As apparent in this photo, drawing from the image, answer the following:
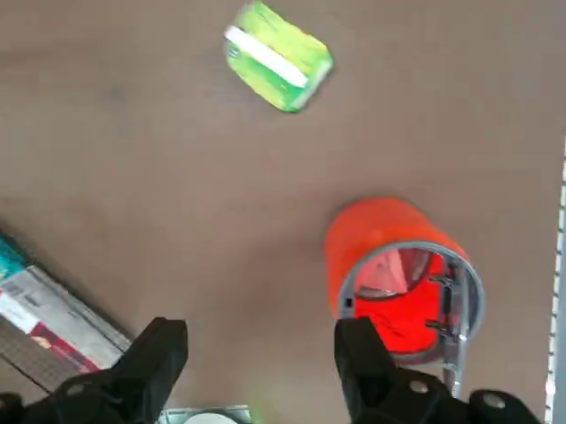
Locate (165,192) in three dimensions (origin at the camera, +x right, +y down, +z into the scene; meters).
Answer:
(-0.203, -0.033, 0.597)

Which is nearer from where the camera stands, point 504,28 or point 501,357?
point 504,28

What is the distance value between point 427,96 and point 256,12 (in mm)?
281

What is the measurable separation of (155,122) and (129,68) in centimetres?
9.2

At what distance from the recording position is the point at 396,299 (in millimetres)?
582

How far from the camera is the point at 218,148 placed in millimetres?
572

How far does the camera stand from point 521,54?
50.5 cm

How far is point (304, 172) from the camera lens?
572 mm

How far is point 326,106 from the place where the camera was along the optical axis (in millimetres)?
544

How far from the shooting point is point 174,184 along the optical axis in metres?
0.59

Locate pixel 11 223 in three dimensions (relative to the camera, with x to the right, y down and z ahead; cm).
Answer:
(-49.9, 2.1, 63.4)

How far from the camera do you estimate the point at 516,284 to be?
1.941 ft

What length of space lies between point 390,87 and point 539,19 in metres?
0.22

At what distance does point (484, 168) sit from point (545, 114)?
4.54 inches

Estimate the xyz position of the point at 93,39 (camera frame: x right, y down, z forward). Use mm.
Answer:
(-298, -271, 545)

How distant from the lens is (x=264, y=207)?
0.59 m

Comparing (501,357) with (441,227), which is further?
(501,357)

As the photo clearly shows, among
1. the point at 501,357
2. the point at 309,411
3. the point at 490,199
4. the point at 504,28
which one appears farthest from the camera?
the point at 309,411

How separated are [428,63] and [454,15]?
0.233ft

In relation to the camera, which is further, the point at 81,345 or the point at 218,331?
the point at 218,331

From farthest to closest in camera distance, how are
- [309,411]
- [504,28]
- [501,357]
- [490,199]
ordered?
[309,411], [501,357], [490,199], [504,28]

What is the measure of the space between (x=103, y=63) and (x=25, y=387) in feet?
2.16

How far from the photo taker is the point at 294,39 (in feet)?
1.60
